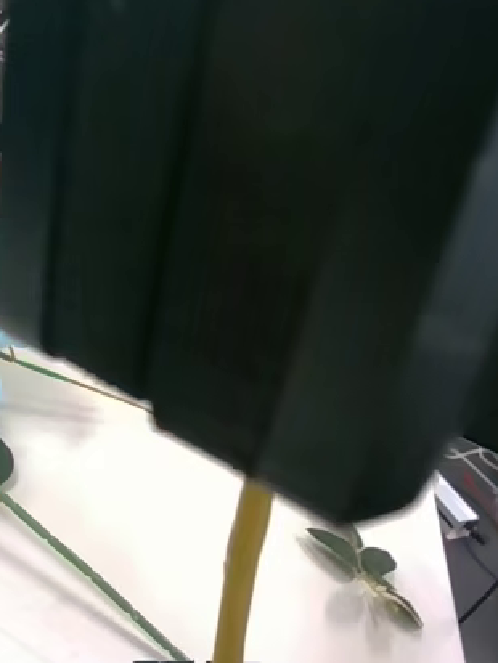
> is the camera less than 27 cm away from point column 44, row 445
No
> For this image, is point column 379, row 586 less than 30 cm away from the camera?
No
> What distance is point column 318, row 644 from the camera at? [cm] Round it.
Approximately 45 cm
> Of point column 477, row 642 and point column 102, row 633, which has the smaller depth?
Point column 102, row 633
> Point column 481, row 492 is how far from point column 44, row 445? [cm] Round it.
Approximately 288 cm
